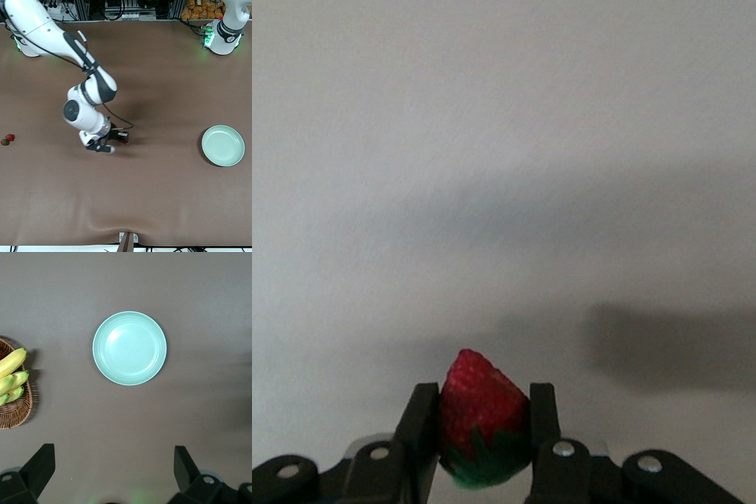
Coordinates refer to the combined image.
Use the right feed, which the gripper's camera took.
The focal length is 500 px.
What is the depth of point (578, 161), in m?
0.182
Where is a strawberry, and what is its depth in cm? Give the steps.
Pixel: (482, 420)
Opposite edges: (483, 356), (488, 487)
Span in the image = sqrt((488 - 483)^2 + (487 - 356)^2) = 131 px
True span: about 3.7 cm
Depth = focal length * true span / span in the image = 500 * 3.7 / 131 = 14.1 cm
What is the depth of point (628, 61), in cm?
16.7
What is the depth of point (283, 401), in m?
0.288
